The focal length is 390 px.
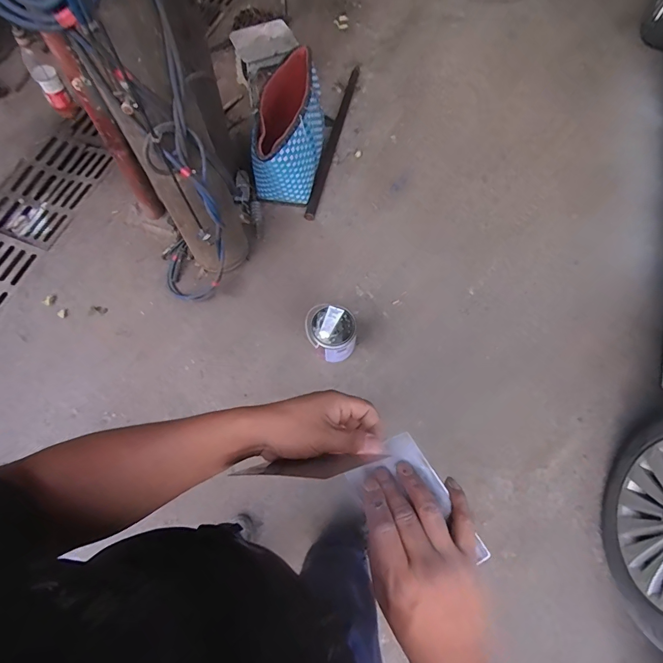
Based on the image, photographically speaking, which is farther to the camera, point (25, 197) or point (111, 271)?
point (25, 197)

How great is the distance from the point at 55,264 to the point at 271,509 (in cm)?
130.8

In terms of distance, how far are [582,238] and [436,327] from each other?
30.81 inches

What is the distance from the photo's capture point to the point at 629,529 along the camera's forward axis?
3.761ft

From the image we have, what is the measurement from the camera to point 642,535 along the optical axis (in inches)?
43.36

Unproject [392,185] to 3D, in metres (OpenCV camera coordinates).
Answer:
(0.282, -0.673, 1.784)

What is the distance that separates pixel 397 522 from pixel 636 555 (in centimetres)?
121.4

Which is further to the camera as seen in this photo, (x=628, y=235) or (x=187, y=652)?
(x=628, y=235)

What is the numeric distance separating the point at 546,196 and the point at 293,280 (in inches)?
49.02

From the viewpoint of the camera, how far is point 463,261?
160.3cm

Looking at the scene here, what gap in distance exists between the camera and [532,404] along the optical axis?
1.380m

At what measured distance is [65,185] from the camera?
183.7cm

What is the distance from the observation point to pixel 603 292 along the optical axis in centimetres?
151.0

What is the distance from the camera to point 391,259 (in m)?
1.589

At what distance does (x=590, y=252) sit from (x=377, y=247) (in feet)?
2.917

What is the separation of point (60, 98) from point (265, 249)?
773mm

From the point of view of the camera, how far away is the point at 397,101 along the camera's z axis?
6.750 feet

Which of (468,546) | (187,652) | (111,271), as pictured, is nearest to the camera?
(468,546)

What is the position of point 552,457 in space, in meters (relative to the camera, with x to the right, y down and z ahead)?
(0.765, 0.436, 1.339)

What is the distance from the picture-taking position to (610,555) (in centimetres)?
117.5

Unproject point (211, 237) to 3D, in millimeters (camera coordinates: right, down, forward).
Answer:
(-379, -297, 1226)

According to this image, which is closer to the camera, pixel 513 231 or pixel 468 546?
pixel 468 546

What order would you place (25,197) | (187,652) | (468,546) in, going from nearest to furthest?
(468,546) < (187,652) < (25,197)
